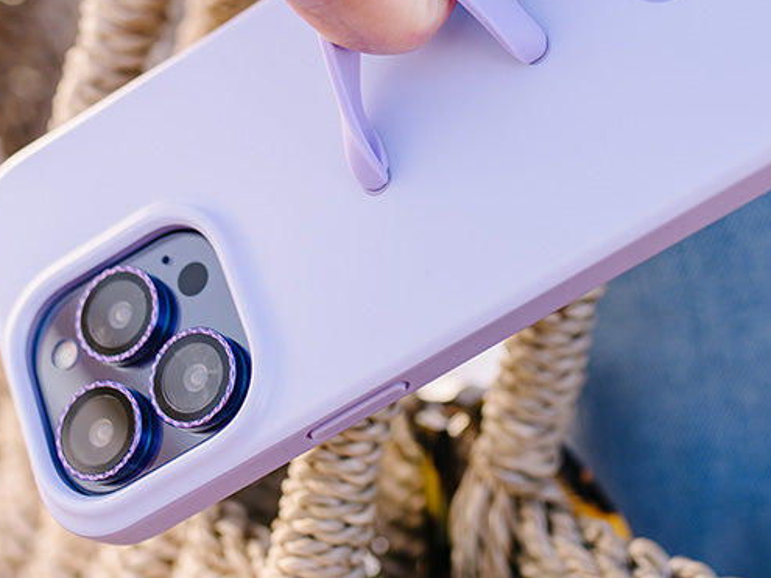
the smartphone at (480, 209) depth estimate = 268 mm
the purple lens ring at (133, 438) depth = 281 mm
camera range to the surface at (575, 192) = 262 mm
